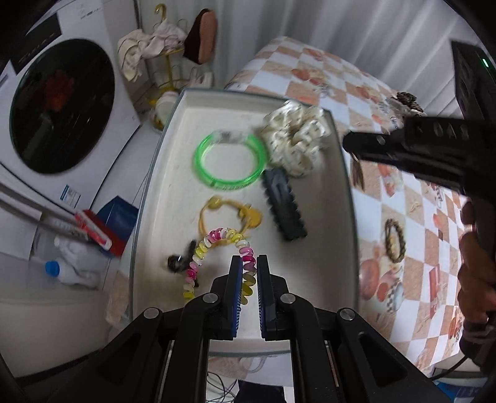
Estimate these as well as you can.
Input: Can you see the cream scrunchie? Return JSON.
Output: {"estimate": true}
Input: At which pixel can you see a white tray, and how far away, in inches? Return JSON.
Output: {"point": [344, 236], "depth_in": 7.5}
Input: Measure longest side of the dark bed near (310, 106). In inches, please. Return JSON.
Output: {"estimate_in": null}
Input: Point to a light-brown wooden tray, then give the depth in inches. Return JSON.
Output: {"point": null, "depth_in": null}
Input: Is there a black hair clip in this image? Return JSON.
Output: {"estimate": true}
